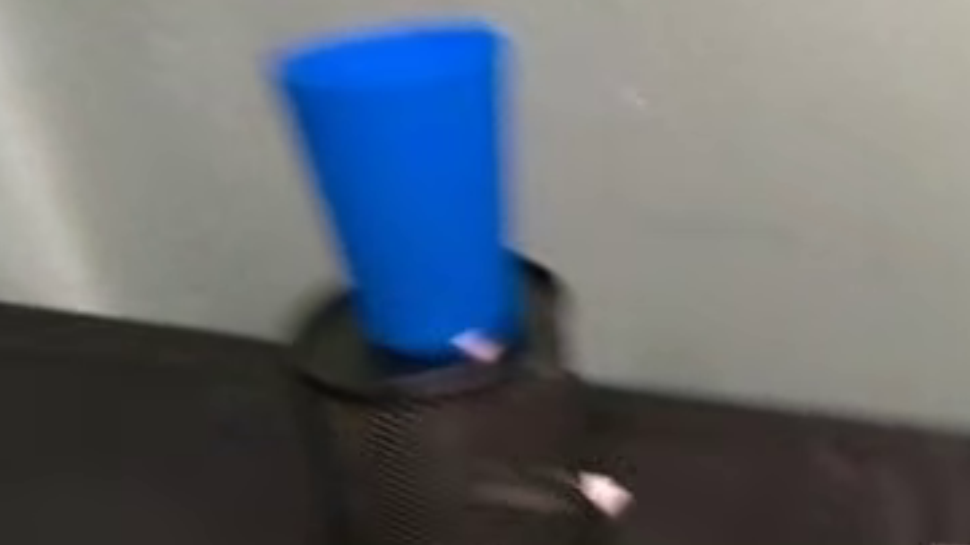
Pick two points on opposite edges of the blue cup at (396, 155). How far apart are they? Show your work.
Real size ≈ 9.7 cm
Opposite edges: (390, 29), (406, 356)
Size in pixels = √((406 − 390)² + (356 − 29)²) = 327 px
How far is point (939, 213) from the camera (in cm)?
65.1
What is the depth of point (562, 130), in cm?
73.4
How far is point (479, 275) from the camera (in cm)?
29.3
